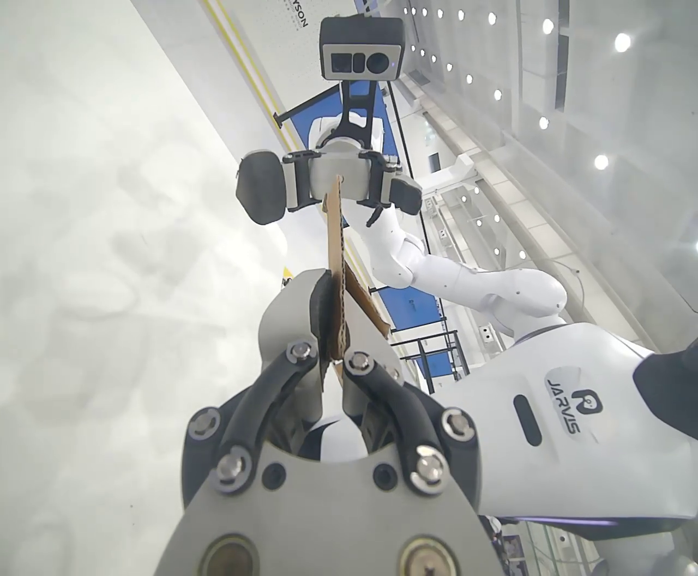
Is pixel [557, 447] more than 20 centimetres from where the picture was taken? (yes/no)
Yes.
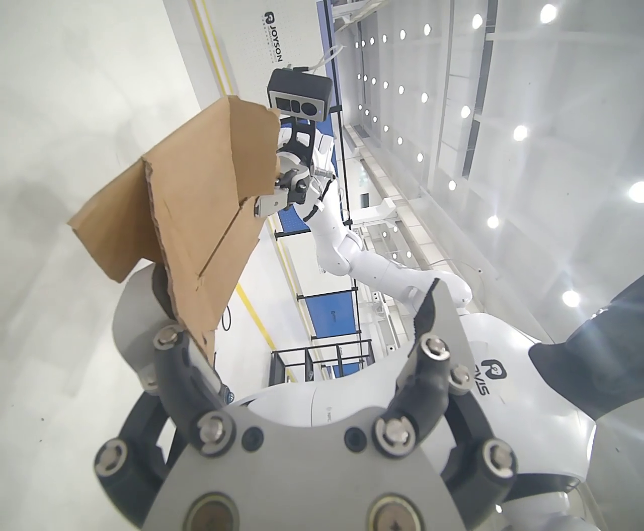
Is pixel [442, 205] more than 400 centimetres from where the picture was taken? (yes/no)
Yes.
